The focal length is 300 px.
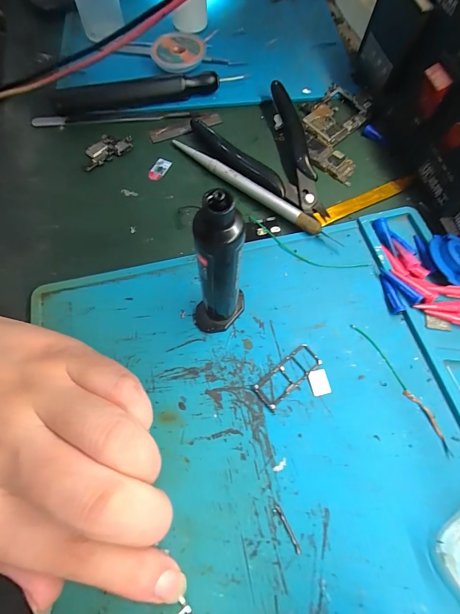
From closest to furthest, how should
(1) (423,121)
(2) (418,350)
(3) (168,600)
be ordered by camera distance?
(3) (168,600)
(2) (418,350)
(1) (423,121)

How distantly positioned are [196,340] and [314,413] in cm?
7.3

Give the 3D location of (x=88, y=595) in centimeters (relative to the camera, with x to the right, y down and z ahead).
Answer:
(-5.9, 12.1, 12.4)

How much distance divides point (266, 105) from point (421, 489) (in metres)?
0.27

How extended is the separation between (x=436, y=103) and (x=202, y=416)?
222 mm

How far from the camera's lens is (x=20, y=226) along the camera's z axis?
19.4 centimetres

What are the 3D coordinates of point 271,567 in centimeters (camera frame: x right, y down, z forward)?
(1.8, 11.3, 12.9)

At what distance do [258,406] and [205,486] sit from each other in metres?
0.04

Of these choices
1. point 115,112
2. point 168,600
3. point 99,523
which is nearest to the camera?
point 99,523

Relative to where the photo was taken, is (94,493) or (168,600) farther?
(168,600)

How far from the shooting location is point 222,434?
14.9 centimetres

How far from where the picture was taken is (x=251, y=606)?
0.12 m

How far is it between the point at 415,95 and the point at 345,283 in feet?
0.43

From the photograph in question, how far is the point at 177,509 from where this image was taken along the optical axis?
137 mm

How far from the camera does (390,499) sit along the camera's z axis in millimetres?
139

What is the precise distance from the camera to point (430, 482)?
0.14 m

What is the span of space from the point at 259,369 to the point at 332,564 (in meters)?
0.09

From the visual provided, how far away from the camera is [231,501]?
138mm

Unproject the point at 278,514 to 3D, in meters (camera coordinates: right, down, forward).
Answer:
(0.022, 0.095, 0.136)

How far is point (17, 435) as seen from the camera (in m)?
0.10

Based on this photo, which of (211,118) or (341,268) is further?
(211,118)

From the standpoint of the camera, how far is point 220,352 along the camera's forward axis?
16.4 cm

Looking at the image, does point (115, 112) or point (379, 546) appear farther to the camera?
point (115, 112)
